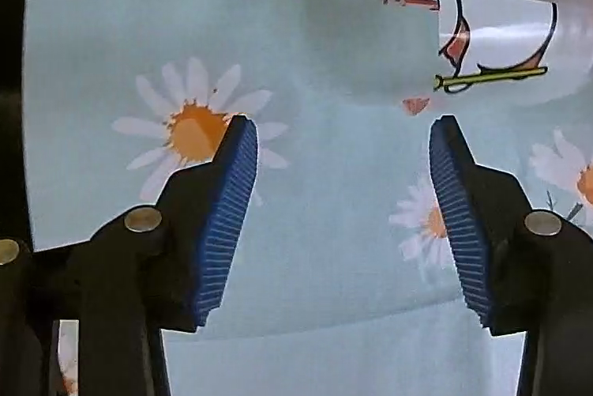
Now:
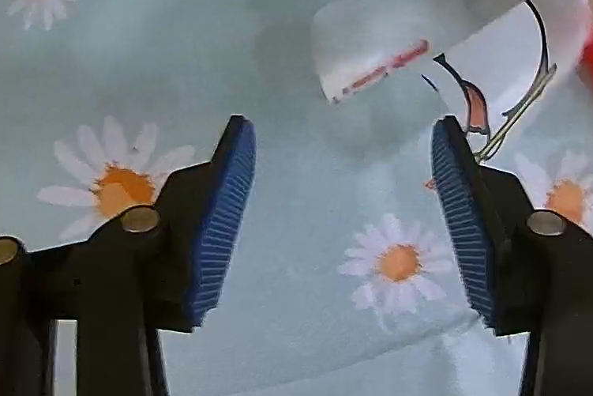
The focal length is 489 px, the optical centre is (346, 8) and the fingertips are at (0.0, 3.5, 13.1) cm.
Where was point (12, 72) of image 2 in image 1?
[103, 10]
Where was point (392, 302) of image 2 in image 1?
[436, 257]
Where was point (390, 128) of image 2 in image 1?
[444, 95]
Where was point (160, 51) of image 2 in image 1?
[248, 5]
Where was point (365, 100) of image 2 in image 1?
[423, 68]
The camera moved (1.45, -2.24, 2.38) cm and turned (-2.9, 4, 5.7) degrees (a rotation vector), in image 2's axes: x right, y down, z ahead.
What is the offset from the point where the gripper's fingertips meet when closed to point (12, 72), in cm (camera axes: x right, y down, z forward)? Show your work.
Same point in image 1: (103, 10)
Lens distortion: too large to triangulate
Depth by eye: about 15.7 cm
Right of the camera: about -13.1 cm
Down from the camera: about 2.5 cm
From the fingertips = (right, down, depth) - fingertips = (-13.1, 2.5, 15.7) - (0.0, 3.5, 13.1) = (-13.1, -1.0, 2.6) cm
Between the fingers? no
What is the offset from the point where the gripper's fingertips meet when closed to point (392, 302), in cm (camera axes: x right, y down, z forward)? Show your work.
Same point in image 1: (436, 257)
Lens distortion: too large to triangulate
Depth by eye: about 15.6 cm
Right of the camera: about 1.7 cm
Down from the camera: about 10.8 cm
From the fingertips = (right, down, depth) - fingertips = (1.7, 10.8, 15.6) - (0.0, 3.5, 13.1) = (1.7, 7.3, 2.5) cm
Between the fingers? no
